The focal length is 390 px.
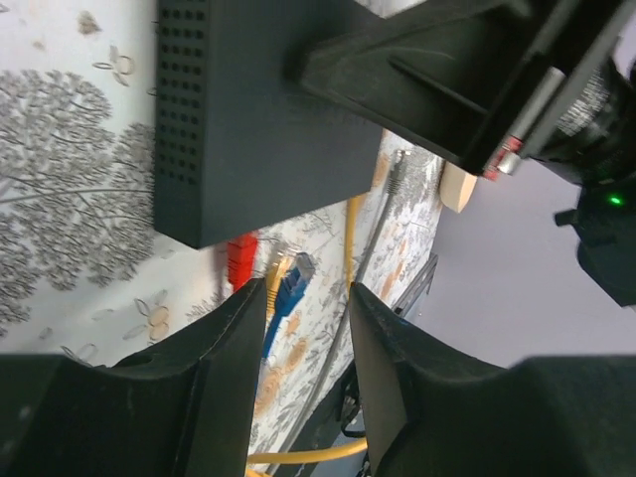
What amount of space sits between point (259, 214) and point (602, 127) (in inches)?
6.77

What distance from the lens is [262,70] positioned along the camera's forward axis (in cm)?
13.6

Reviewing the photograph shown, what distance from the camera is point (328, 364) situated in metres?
0.384

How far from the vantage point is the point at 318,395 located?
0.392 metres

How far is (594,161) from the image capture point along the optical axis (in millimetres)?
208

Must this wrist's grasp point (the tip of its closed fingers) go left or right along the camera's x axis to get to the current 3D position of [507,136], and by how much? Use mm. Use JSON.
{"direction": "right", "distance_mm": 82}

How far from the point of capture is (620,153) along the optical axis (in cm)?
20.7

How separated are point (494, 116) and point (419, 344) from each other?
12.0cm

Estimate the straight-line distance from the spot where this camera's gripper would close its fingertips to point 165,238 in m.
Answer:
0.060

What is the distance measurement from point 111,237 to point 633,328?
77.0cm

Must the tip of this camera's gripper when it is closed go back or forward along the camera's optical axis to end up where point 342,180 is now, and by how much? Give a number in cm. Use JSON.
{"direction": "forward", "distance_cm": 7.1}

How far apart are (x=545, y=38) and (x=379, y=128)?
0.102m

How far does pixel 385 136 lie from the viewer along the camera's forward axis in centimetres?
32.7

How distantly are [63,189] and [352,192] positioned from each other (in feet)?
0.518

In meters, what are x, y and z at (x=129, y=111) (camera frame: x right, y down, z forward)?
(-0.059, -0.042, 0.126)

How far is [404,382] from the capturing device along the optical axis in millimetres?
63

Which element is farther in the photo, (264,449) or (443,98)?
(264,449)

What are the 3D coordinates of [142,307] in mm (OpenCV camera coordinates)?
(-68, 26, 157)

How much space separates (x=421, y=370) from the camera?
0.065m

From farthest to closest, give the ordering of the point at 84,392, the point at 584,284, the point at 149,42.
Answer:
the point at 584,284 → the point at 149,42 → the point at 84,392

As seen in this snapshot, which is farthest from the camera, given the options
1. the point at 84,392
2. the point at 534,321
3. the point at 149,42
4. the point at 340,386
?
the point at 534,321

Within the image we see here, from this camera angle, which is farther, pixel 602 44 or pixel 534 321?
pixel 534 321

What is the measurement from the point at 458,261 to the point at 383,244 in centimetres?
36.7

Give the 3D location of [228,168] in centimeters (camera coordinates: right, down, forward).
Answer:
(-2.9, -2.6, 13.8)

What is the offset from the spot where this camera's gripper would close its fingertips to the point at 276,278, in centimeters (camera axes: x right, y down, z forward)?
(-1.8, 0.3, 7.5)

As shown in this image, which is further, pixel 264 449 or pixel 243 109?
pixel 264 449

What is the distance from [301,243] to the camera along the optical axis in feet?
0.852
